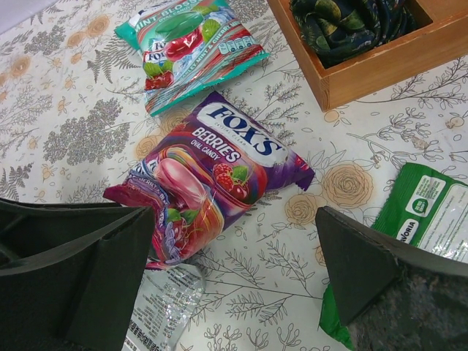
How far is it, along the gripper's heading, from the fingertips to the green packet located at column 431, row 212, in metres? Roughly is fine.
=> Around 0.02 metres.
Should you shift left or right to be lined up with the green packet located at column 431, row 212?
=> Right.
